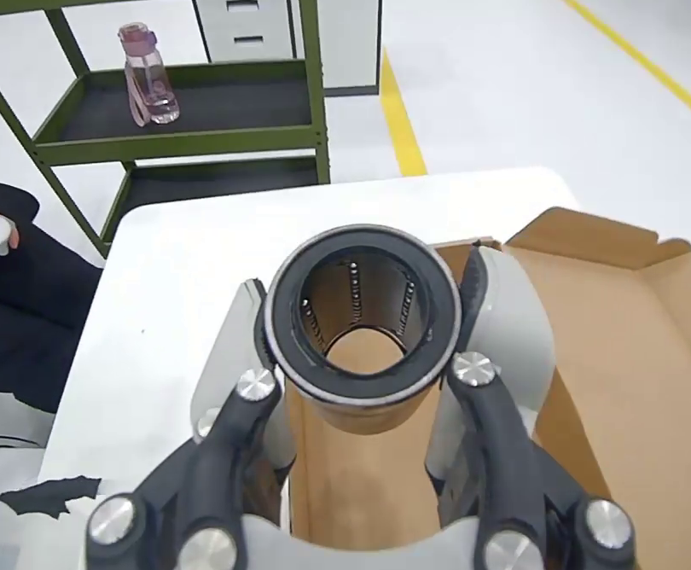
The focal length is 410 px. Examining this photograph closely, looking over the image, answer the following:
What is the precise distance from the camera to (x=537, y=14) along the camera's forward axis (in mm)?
2112

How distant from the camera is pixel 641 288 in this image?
40.8cm

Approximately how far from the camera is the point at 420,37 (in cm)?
198.1

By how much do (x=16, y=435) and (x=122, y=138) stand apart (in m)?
0.688

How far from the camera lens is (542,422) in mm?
323

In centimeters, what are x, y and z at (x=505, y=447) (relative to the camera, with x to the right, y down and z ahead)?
(2.9, 3.0, 7.2)

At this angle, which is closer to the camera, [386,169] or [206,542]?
[206,542]

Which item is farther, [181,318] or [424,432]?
[181,318]

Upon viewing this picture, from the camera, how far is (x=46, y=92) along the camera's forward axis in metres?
1.840

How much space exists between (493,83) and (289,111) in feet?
3.822

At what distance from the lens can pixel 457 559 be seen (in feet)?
0.190

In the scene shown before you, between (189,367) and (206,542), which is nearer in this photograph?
(206,542)

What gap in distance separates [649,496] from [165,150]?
3.176 ft

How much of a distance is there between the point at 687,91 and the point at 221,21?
78.47 inches

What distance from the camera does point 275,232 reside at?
0.505m

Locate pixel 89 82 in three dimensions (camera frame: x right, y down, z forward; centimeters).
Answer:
(-65.0, -51.2, 105.4)

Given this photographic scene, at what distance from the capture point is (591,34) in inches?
77.29

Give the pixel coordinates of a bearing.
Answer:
(362,245)
